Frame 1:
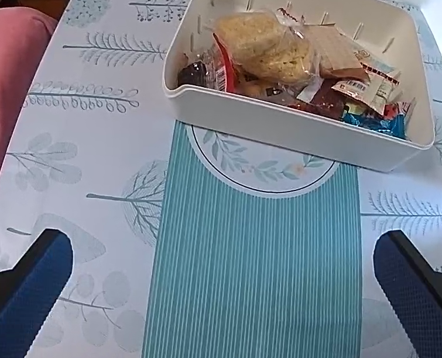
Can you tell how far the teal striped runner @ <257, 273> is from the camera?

Approximately 0.380 m.

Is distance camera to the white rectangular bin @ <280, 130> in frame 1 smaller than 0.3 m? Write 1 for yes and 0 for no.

0

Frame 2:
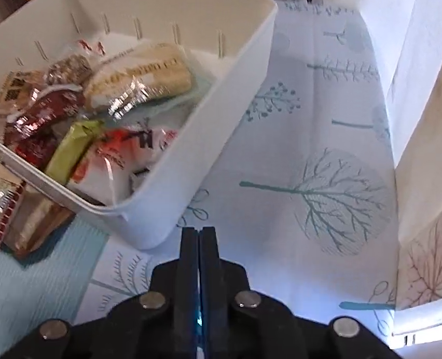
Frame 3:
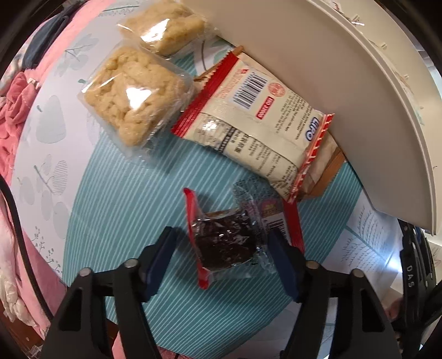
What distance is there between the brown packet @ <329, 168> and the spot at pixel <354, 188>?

Approximately 0.034 m.

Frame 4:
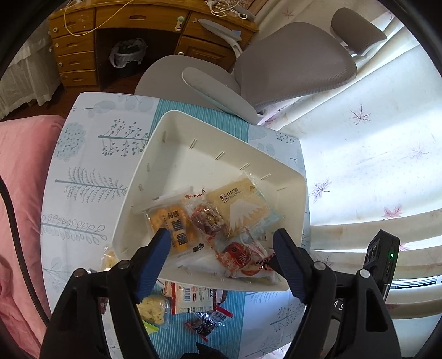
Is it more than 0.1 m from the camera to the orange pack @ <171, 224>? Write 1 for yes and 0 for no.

1

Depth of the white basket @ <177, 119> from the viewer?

Approximately 0.270 m.

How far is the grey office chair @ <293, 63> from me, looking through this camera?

Approximately 0.414 m.

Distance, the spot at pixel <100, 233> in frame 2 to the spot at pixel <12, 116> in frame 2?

Approximately 0.139 m.

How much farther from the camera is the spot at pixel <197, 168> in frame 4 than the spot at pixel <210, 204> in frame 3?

0.244 m.

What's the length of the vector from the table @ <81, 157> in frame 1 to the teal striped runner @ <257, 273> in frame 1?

Approximately 0.241 m.

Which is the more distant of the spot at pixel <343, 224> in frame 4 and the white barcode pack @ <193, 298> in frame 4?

The spot at pixel <343, 224> in frame 4.

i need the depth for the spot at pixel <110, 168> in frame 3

Approximately 0.094 m.

